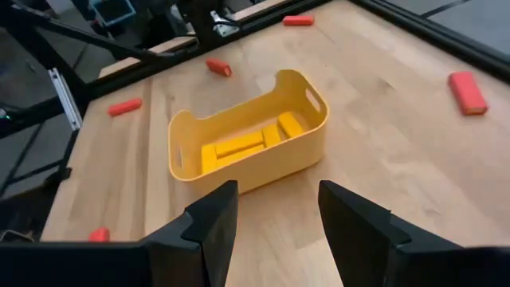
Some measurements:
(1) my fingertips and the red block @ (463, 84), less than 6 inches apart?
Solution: No.
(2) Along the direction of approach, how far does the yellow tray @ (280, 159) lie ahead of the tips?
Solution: Approx. 18.2 centimetres.
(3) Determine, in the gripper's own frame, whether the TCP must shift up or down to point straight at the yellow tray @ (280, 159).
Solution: Down.
